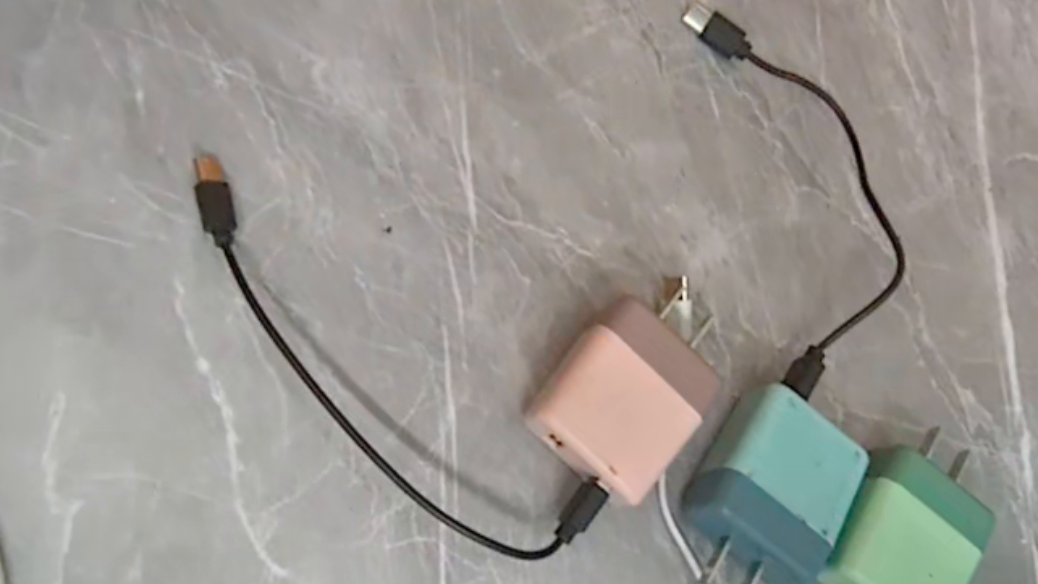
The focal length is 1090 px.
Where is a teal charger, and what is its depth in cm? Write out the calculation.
Pixel: (768, 495)
Endpoints: (735, 552), (827, 419)
Apparent size = √((827 - 735)² + (552 - 419)²) = 162 px
Real size ≈ 4.8 cm
Depth = focal length · real size / apparent size = 1090 · 4.8 / 162 = 32.3 cm
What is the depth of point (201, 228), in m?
0.318
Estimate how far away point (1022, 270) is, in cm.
40.0
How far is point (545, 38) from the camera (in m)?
0.361
